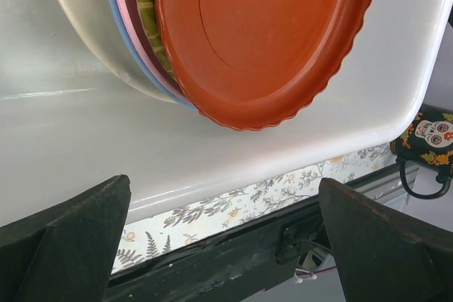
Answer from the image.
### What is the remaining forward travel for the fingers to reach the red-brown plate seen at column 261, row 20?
0.107 m

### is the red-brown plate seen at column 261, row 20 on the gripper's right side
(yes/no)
yes

